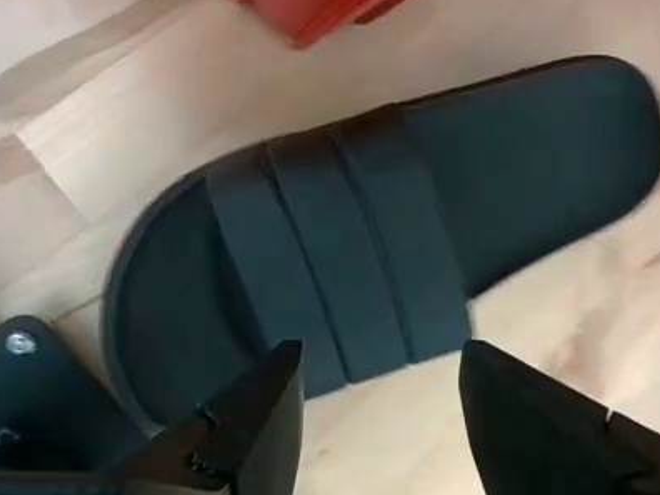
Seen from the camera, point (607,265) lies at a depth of 30.5cm.
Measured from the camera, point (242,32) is 23.8cm away.
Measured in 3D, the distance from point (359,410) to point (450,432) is 5.5cm.
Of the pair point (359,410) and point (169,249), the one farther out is point (359,410).
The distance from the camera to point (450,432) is 28.3cm.
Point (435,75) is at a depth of 26.6cm.
